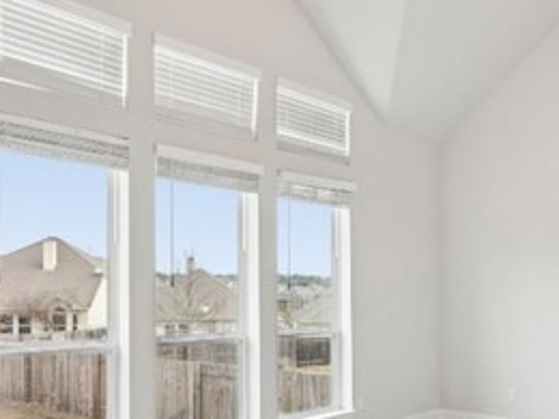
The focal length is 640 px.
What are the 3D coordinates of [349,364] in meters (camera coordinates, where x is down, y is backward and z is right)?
(1.38, -5.50, 0.64)

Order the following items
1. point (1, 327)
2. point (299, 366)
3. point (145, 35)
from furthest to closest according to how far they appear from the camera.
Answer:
point (299, 366) → point (145, 35) → point (1, 327)

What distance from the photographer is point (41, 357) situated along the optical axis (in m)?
3.87

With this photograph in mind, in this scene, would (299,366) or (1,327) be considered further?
(299,366)

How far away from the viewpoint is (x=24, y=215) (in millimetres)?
3882

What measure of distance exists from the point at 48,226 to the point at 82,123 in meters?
0.64

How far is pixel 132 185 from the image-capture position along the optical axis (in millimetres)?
4239

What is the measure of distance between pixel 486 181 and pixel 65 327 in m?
4.04

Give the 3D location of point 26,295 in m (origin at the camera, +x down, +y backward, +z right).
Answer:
(0.51, -3.83, -1.41)

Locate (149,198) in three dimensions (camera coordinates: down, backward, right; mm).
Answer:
(-44, -4307, -805)

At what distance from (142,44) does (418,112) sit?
8.89 ft

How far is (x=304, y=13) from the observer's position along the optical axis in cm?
535

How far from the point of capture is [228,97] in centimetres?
485

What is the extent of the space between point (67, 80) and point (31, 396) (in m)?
1.85

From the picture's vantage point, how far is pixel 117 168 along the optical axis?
13.9 ft

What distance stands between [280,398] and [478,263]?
2442mm

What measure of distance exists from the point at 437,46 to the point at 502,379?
3.10 meters

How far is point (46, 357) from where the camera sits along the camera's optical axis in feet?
12.8

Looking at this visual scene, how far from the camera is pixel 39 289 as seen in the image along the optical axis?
390cm

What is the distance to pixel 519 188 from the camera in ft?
19.1

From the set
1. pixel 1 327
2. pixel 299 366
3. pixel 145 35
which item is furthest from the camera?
pixel 299 366

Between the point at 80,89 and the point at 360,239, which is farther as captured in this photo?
the point at 360,239

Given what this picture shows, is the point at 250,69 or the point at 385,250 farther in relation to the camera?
the point at 385,250
